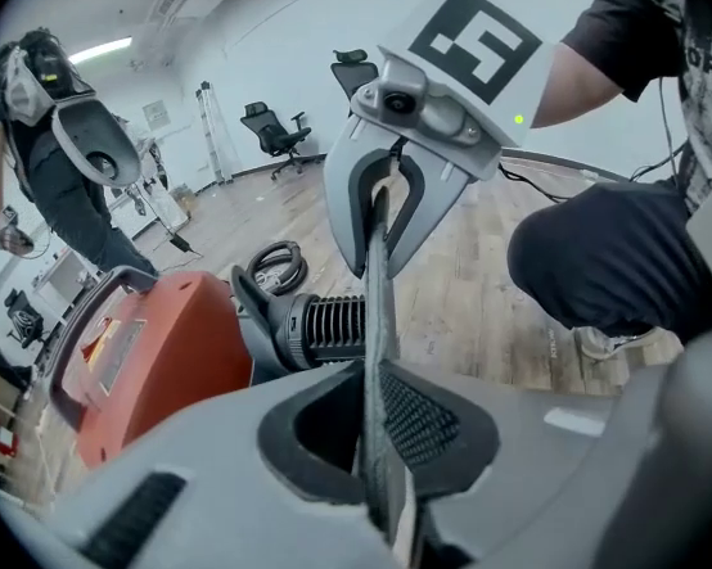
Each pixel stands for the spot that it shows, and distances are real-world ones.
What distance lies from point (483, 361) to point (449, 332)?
0.120 meters

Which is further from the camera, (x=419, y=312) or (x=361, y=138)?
(x=419, y=312)

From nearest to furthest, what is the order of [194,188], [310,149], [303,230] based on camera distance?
[303,230] < [310,149] < [194,188]

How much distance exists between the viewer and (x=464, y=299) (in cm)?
55.2

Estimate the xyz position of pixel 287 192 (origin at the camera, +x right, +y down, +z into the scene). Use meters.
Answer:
(-0.676, -0.892, 1.708)

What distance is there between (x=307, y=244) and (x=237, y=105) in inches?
138.12

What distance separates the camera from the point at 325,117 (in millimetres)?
1968

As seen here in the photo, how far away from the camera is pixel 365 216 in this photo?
0.452 ft

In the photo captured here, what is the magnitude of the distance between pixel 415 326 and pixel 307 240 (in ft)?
2.327

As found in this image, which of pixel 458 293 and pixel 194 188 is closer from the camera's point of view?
pixel 458 293

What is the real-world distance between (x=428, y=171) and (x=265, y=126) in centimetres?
313.3

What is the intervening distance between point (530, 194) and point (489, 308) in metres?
1.033

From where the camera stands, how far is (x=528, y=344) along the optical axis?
408 mm

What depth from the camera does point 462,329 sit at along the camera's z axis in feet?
1.623

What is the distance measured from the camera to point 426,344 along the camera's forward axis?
49.4 centimetres

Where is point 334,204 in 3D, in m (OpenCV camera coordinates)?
(-0.015, -0.055, 0.126)

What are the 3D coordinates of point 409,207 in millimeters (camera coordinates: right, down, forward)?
(37, -53, 124)

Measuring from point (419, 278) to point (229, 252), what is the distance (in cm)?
114.7

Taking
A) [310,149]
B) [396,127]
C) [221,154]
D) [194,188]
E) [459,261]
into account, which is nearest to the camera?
[396,127]

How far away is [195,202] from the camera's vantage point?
289.2 centimetres

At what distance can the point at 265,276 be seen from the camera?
801 millimetres

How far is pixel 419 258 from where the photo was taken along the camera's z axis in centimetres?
71.8

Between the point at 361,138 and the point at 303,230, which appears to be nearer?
the point at 361,138
